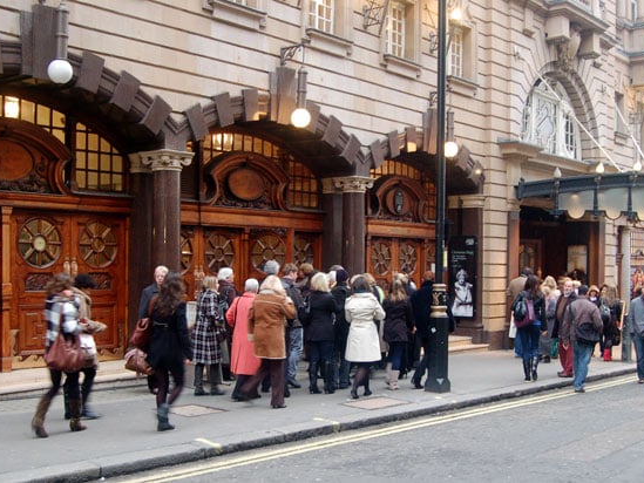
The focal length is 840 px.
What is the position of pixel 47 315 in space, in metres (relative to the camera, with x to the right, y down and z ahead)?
(-2.96, 0.80, 8.99)

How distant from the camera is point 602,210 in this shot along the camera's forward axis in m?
19.9

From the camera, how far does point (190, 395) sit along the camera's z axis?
1211cm

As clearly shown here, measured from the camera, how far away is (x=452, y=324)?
44.9 ft

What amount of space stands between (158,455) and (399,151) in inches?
424

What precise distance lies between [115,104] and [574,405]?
8.18m

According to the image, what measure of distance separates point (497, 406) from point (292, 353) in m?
3.18

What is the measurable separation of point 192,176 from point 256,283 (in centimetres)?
357

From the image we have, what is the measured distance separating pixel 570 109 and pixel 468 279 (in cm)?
671

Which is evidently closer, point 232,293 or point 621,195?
point 232,293

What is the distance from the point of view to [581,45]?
2354cm

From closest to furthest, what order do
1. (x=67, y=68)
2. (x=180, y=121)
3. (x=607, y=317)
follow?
(x=67, y=68), (x=180, y=121), (x=607, y=317)

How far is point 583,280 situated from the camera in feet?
81.6

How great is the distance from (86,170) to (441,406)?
21.4 feet

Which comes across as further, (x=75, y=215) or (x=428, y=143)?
(x=428, y=143)

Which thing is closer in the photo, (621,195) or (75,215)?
(75,215)

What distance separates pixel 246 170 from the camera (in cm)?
1561

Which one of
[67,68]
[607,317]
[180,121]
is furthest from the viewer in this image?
[607,317]

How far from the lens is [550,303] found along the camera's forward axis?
17294 millimetres

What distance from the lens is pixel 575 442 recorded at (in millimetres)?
9631

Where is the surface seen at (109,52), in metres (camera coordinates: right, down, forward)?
(-3.07, -2.74, 12.09)

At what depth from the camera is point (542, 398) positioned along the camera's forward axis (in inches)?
530

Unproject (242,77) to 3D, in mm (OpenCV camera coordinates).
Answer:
(-1341, -2751, 14040)
